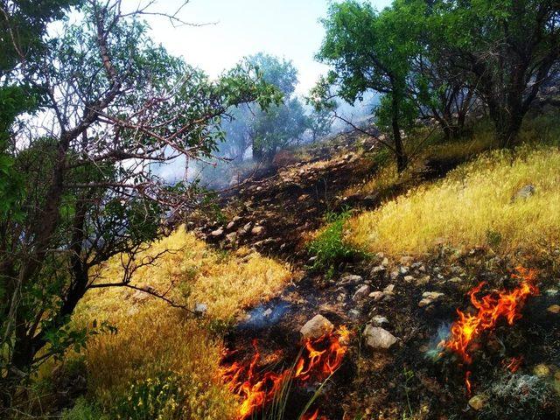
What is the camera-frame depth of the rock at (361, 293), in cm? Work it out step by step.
Opposite edges: (352, 298), (370, 287)
Real span across the view ≈ 34.5 cm
Span in the image = √((370 − 352)² + (298 − 287)²) = 21 px
Focal length ≈ 330 px
Depth = focal length × real span / span in the image = 330 × 34.5 / 21 = 542.1 cm
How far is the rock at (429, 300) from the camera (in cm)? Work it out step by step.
Opposite edges: (418, 303), (444, 294)
Real span across the view ≈ 40.2 cm
Span in the image = √((444 − 418)² + (303 − 294)²) = 28 px
Depth = focal length × real span / span in the image = 330 × 40.2 / 28 = 473.8 cm
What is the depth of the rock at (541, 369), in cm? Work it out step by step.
Opposite edges: (533, 370), (550, 370)
Real span across the view ≈ 17.4 cm
Span in the image = 550 − 533 = 17 px
Depth = focal length × real span / span in the image = 330 × 17.4 / 17 = 337.8 cm
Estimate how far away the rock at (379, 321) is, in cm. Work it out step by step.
Opposite edges: (370, 320), (389, 322)
Real span across the view ≈ 26.9 cm
Span in the image = √((389 − 370)² + (322 − 320)²) = 19 px
Depth = focal length × real span / span in the image = 330 × 26.9 / 19 = 467.2 cm
